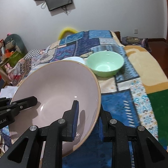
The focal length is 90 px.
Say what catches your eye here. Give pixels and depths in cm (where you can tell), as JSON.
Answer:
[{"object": "green bowl", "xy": [105, 66], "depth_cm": 38.9}, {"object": "white bowl", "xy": [76, 60]}]

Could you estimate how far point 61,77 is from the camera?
0.542 ft

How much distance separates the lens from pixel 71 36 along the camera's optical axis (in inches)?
32.22

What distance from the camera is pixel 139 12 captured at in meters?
1.073

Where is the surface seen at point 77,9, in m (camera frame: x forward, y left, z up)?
(1.125, 0.106, 1.182)

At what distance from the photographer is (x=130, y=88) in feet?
0.873

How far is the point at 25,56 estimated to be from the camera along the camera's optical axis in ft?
3.102

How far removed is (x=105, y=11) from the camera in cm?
114.9

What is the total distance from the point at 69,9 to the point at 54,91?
5.041 feet

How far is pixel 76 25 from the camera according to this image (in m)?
1.329

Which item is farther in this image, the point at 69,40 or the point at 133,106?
the point at 69,40

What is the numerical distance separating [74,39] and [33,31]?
1130 millimetres

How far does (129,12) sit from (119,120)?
1.757m

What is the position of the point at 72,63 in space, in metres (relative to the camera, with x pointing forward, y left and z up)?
(0.146, 0.019, 0.033)

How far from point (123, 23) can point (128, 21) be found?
0.102m

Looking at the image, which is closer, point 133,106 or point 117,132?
point 117,132

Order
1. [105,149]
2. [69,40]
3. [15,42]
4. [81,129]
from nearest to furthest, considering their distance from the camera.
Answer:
[81,129] < [105,149] < [69,40] < [15,42]

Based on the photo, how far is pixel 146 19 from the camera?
3.742 feet
